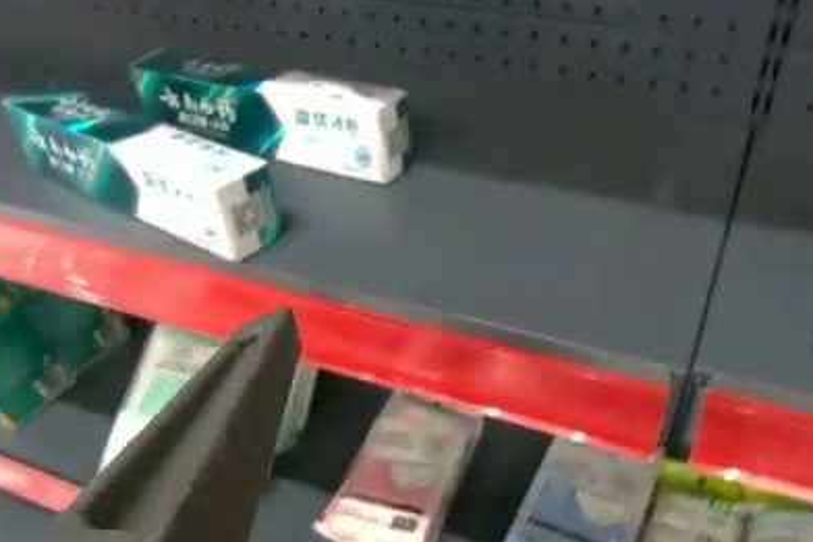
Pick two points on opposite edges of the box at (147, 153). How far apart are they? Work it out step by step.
Physical size ≈ 5.9 cm
Opposite edges: (123, 210), (161, 122)
Size in pixels = √((161 − 123)² + (210 − 122)²) = 96 px
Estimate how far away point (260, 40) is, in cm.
63.1
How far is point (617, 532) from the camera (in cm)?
68.2
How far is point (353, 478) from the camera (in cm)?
74.2
